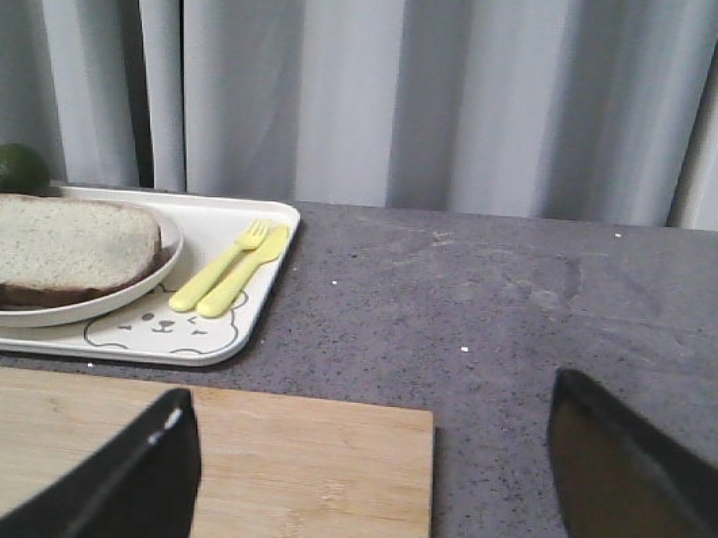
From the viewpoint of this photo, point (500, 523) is three hundred seventy-one millimetres away.
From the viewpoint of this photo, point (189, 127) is seven hundred eighteen millimetres away.
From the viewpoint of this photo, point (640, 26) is six hundred forty-nine millimetres away.
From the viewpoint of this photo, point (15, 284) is four hundred ninety-five millimetres away.
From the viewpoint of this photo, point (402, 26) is six hundred forty-six millimetres away.
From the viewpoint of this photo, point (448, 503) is three hundred eighty-two millimetres away.
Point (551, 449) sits one hundred sixteen millimetres from the camera.
